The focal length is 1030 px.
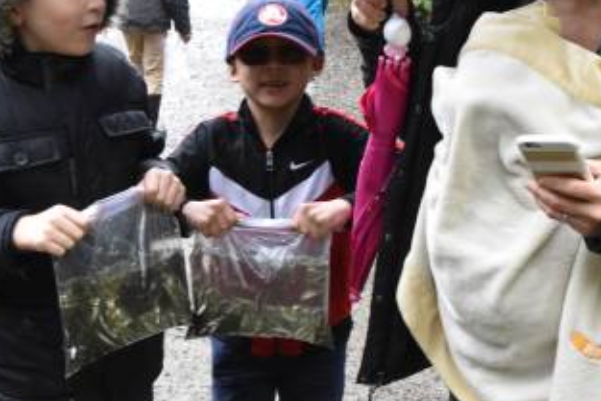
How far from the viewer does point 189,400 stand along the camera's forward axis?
485cm

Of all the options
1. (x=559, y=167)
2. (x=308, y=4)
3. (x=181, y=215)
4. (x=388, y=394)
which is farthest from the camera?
(x=308, y=4)

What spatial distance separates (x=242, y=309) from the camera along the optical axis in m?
2.87

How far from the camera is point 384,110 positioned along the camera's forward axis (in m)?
2.55

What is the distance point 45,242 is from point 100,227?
8.9 inches

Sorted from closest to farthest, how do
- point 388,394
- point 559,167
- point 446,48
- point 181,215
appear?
point 559,167 → point 446,48 → point 181,215 → point 388,394

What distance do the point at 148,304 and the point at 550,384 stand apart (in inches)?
43.1

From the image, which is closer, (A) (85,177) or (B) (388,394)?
(A) (85,177)

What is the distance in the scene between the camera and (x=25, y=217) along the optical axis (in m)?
2.42

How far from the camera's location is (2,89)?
2.53 meters

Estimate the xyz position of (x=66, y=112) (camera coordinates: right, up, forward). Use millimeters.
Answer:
(-593, 224, 2594)

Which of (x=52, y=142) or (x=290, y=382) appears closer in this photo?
(x=52, y=142)

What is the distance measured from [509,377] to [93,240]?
3.46 feet

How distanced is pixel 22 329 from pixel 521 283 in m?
1.27

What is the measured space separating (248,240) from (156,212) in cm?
30

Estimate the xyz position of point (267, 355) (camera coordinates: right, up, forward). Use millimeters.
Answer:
(-94, -449, 2986)

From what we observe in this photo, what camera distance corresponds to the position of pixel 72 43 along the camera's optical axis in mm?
2566

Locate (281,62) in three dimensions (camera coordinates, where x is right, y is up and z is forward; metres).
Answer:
(-0.05, 0.39, 2.89)

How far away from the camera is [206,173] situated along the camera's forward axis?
305cm

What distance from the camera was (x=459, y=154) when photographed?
6.98 feet

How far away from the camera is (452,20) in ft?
7.82

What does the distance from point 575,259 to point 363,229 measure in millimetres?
765
